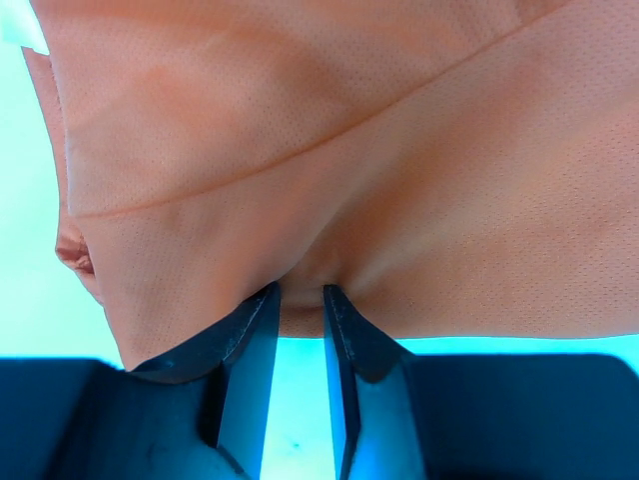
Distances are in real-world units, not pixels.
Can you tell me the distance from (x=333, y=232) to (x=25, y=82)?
113mm

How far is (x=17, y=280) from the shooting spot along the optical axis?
16.3 cm

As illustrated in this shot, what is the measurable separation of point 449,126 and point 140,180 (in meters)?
0.101

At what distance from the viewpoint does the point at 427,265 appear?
135 millimetres

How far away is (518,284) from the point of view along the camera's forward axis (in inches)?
5.15

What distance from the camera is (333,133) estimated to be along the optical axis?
0.120 meters

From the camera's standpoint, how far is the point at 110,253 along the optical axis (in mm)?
140

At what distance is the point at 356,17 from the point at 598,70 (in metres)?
0.068

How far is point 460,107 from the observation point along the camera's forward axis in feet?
0.380

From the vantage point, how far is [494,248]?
0.129 meters

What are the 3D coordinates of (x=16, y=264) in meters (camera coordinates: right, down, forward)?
(-0.124, 0.007, 0.160)

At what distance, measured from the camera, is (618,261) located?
0.122 metres

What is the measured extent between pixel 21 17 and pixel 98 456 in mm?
140

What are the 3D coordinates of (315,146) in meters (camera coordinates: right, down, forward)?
(0.000, -0.031, 0.122)

